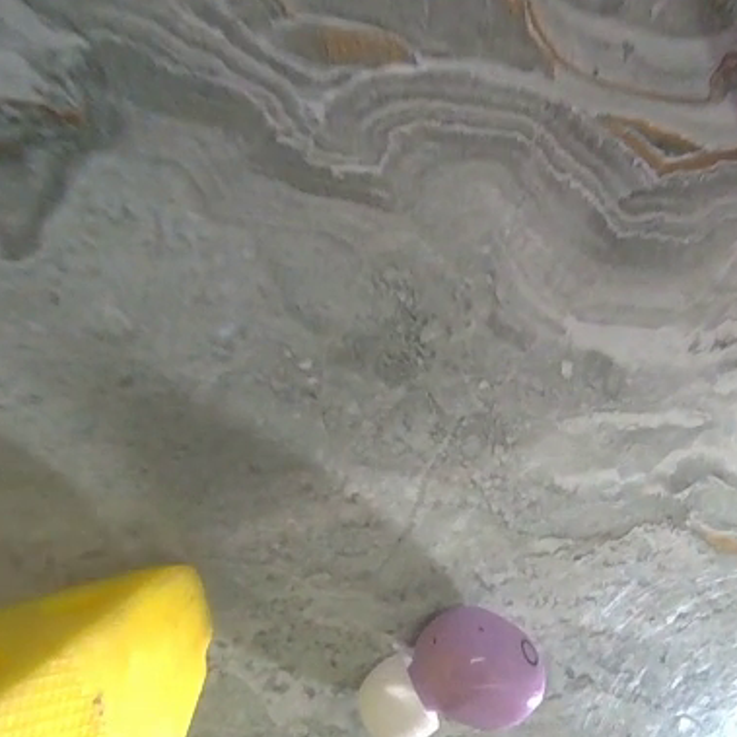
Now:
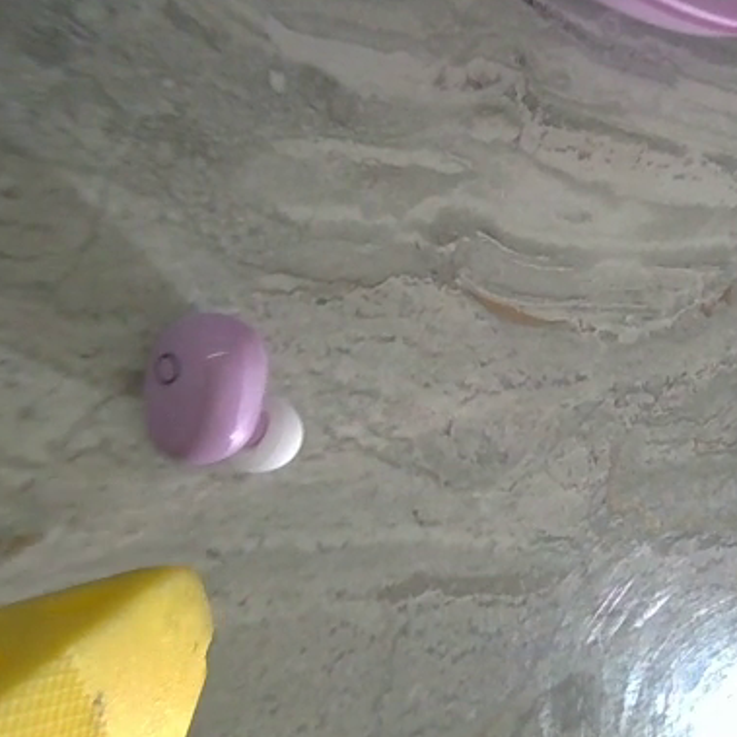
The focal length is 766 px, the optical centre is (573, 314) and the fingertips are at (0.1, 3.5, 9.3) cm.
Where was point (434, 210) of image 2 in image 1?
[676, 462]
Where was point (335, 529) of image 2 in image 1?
out of view
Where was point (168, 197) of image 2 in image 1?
[470, 484]
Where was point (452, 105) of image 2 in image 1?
[701, 366]
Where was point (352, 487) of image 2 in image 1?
[581, 719]
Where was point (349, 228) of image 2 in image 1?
[607, 489]
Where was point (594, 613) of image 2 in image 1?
out of view
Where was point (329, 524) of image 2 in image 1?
out of view
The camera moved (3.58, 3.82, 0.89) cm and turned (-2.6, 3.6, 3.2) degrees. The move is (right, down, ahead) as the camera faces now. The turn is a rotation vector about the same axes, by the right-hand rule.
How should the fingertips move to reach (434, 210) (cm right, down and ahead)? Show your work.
Match in image 1: (676, 462)
Lens distortion: small
Without the rotation = (676, 462) rotated by (2.6, -3.6, -3.2) degrees = (634, 421)
Parallax in y = 421 - 210 = 211 px
Pixels from centre = 421 - 314 = 107 px
Depth = (focal length · move down - pixels from centre · move ahead) / parallax = (766 · 3.82 - 107 · 0.89) / 211 = (2926.12 - 95.23) / 211 = 2830.89 / 211 = 13.4 cm
Right of the camera = (x - centre x) · depth / focal length = (434 - 573) · 13.4 / 766 = -2.4 cm
Down from the camera = (y - centre y) · depth / focal length = (210 - 314) · 13.4 / 766 = -1.8 cm
From the fingertips = (right, down, depth) - fingertips = (-2.4, -1.8, 13.4) - (0.1, 3.5, 9.3) = (-2.5, -5.3, 4.1) cm
Is that point where the fingertips would close? no
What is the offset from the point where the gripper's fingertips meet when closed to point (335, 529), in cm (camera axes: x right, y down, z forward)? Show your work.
Match in image 1: out of view, so can't triangulate
Depth ≈ 13.5 cm
Right of the camera = (x - centre x) · depth / focal length = (335 - 573) · 13.5 / 766 = -4.2 cm
Down from the camera = (y - centre y) · depth / focal length = (529 - 314) · 13.5 / 766 = 3.8 cm
From the fingertips = (right, down, depth) - fingertips = (-4.2, 3.8, 13.5) - (0.1, 3.5, 9.3) = (-4.3, 0.3, 4.2) cm
Is that point where the fingertips would close? no
